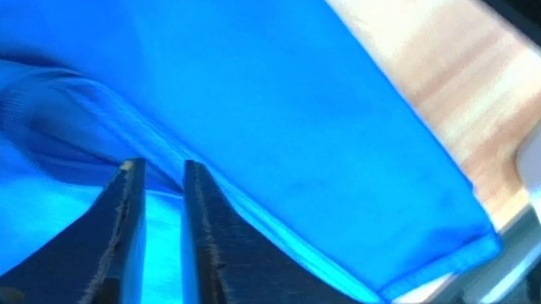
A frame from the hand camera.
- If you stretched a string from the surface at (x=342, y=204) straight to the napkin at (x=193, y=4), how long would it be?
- 11.3 cm.
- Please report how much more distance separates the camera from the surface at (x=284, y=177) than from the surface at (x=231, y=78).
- 3.4 cm.
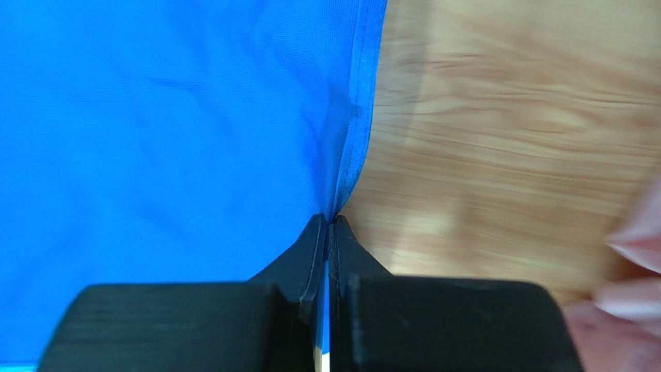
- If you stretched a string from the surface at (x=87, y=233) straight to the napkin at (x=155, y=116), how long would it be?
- 8.0 cm.
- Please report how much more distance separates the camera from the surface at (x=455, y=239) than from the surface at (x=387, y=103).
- 3.3 cm.
